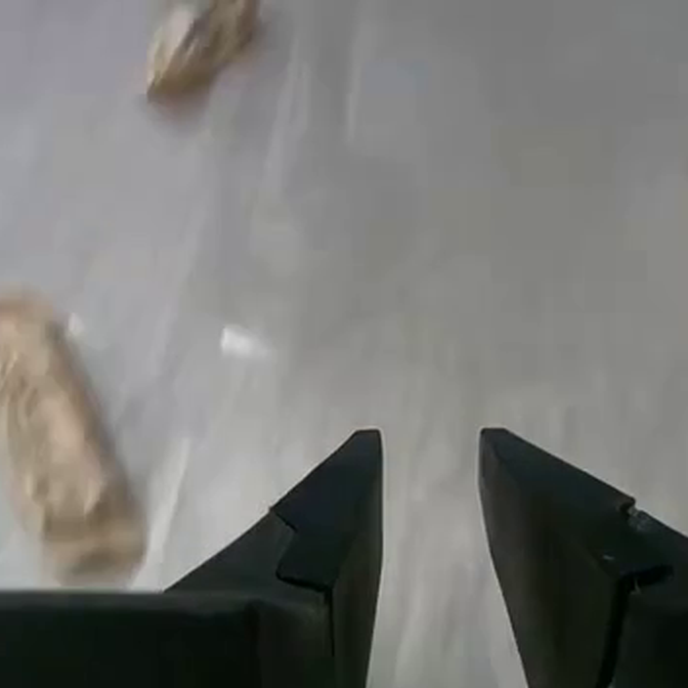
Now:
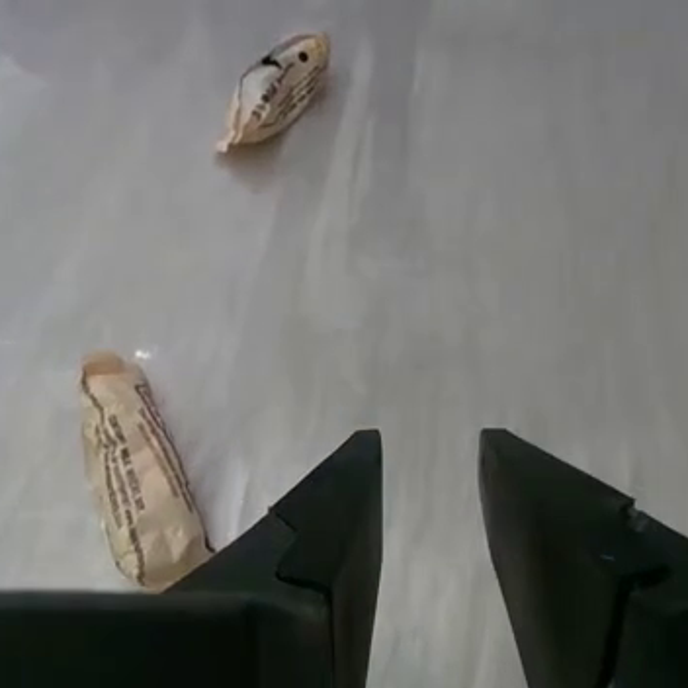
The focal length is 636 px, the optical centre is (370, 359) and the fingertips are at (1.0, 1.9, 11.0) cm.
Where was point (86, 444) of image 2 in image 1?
out of view
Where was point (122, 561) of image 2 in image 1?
[27, 517]
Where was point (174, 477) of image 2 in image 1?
[86, 425]
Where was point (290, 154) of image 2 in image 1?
[221, 98]
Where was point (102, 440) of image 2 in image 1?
[5, 391]
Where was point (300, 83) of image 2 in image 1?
[230, 21]
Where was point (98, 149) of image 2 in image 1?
[10, 87]
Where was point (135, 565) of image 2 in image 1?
[41, 520]
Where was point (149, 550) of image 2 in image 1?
[59, 503]
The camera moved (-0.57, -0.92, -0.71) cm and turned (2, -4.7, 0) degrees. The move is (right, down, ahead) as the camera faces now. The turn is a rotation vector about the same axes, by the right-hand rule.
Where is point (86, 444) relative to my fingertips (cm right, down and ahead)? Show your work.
Same point in image 1: out of view, so can't triangulate
Estimated depth ≈ 18.1 cm
Right of the camera = (x - centre x) × depth / focal length = (86 - 370) × 18.1 / 636 = -8.1 cm
Down from the camera = (y - centre y) × depth / focal length = (444 - 359) × 18.1 / 636 = 2.4 cm
From the fingertips = (right, down, depth) - fingertips = (-8.1, 2.4, 18.1) - (1.0, 1.9, 11.0) = (-9.1, 0.5, 7.1) cm
Between the fingers? no
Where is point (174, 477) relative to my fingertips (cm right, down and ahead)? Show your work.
Same point in image 1: (86, 425)
Lens distortion: small
Without the rotation = (86, 425) rotated by (-2, 4.7, 0) degrees = (145, 445)
Shift in y = 445 - 477 = -32 px
Pixels from centre = 445 - 359 = 86 px
Depth = (focal length × move down - pixels from centre × move ahead) / shift = (636 × (-0.92) - 86 × (-0.71)) / (-32) = (-585.12 - (-61.06)) / (-32) = -524.06 / (-32) = 16.4 cm
Right of the camera = (x - centre x) × depth / focal length = (174 - 370) × 16.4 / 636 = -5.1 cm
Down from the camera = (y - centre y) × depth / focal length = (477 - 359) × 16.4 / 636 = 3.0 cm
From the fingertips = (right, down, depth) - fingertips = (-5.1, 3.0, 16.4) - (1.0, 1.9, 11.0) = (-6.1, 1.1, 5.4) cm
Between the fingers? no
